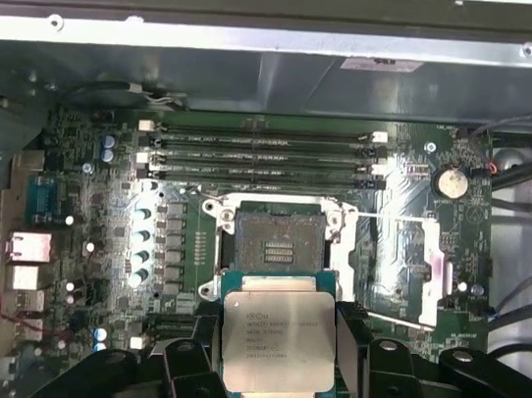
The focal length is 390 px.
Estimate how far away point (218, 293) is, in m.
0.26
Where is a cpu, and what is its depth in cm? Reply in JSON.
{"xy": [278, 340], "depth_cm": 14.3}
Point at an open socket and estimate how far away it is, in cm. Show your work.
Position in the image: (276, 239)
Edge pixels: (234, 241), (323, 245)
Size in pixels = sqrt((323 - 234)^2 + (245 - 241)^2) = 89 px
Physical size: about 5.9 cm
Distance from the camera = focal length * physical size / size in pixels = 390 * 5.9 / 89 = 25.9 cm
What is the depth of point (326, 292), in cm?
14.6
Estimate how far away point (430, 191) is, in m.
0.26
